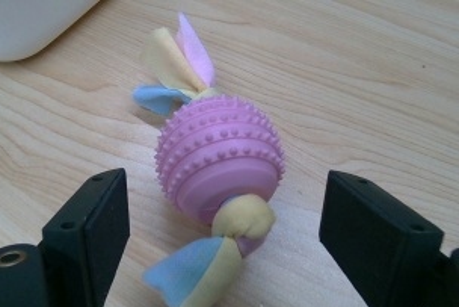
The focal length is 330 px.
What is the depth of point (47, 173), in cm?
18.1
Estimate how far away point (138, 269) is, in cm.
15.8
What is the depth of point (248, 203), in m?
0.13
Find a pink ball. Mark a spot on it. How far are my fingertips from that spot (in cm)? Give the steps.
Where the fingertips would meet: at (224, 200), depth ≈ 11.2 cm
Pink ball: at (219, 153), depth ≈ 12.3 cm
Forward = object depth - fingertip depth = 12.3 - 11.2 = 1.1 cm
Right of the fingertips ≈ -0.1 cm
Down from the fingertips ≈ -1.7 cm
Distance = √(forward² + right² + down²) = √(1.1² + (-0.1)² + (-1.7)²) = 2.0 cm
